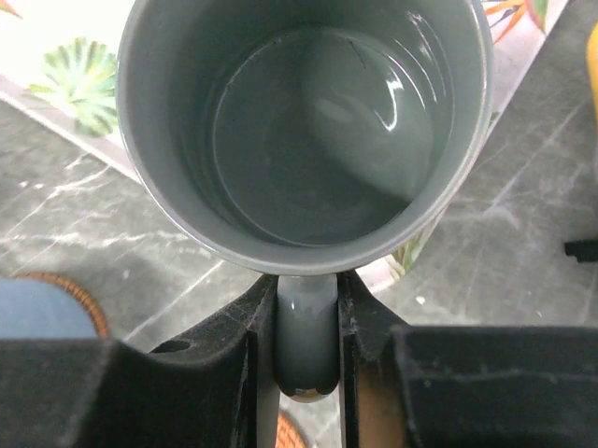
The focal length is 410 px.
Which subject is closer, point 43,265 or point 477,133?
point 477,133

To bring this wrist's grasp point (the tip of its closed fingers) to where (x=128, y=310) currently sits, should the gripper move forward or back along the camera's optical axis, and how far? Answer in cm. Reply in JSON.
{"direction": "forward", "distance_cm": 12.3}

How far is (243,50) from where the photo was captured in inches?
5.61

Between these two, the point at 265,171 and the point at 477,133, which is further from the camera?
the point at 265,171

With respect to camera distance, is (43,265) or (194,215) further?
(43,265)

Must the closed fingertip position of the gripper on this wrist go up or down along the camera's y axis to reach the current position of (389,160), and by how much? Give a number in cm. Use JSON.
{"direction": "up", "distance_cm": 4.2}

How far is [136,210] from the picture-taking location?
27.5cm

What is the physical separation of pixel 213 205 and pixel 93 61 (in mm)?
211

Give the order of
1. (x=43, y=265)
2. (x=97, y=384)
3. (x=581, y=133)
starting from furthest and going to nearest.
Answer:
(x=43, y=265) → (x=581, y=133) → (x=97, y=384)

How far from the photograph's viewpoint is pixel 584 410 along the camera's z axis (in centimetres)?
3.0

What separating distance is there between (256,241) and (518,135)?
21.9 centimetres

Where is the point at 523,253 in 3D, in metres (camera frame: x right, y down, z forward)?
(0.143, 0.019, 0.247)

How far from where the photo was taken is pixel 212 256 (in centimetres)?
26.8

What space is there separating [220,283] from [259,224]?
0.434ft

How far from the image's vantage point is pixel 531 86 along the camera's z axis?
250mm

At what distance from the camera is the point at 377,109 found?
15.1cm

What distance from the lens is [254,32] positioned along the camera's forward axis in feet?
0.457

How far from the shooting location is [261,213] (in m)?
0.147

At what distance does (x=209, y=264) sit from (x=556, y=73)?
257mm

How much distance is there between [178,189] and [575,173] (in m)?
0.250

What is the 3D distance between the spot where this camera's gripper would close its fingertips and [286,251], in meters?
0.050

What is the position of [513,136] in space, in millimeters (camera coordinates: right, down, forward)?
(138, -56, 250)

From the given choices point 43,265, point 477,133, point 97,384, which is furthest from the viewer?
point 43,265

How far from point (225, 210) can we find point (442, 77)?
80 millimetres

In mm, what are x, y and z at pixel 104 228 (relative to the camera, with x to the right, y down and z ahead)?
(-128, 3, 276)

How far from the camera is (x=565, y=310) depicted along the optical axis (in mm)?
242

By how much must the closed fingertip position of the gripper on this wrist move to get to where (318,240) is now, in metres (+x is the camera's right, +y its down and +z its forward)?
(0.001, -0.012, -0.003)
